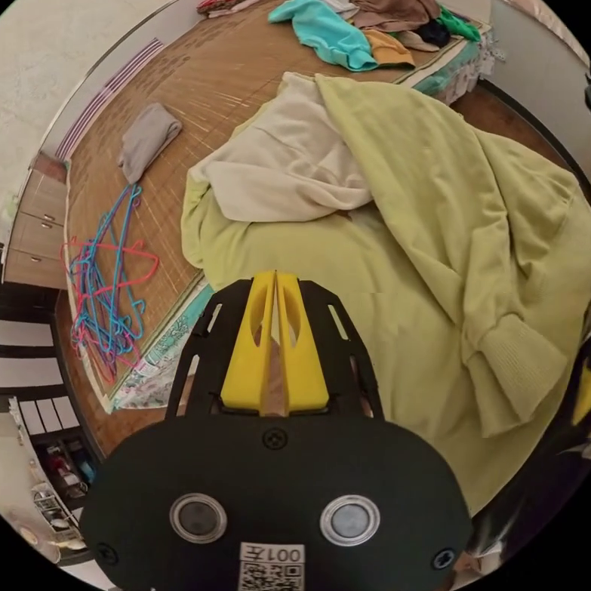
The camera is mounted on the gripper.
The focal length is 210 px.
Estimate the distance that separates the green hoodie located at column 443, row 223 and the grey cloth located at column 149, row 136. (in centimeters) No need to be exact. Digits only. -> 73
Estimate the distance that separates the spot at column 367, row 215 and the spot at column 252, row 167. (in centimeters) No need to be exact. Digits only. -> 17
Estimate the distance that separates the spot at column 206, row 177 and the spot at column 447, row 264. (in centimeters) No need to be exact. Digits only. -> 37
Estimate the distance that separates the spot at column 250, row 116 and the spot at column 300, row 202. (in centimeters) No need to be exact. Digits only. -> 31
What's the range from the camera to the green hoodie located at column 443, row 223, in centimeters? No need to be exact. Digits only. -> 21
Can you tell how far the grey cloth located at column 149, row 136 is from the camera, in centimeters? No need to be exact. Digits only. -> 41
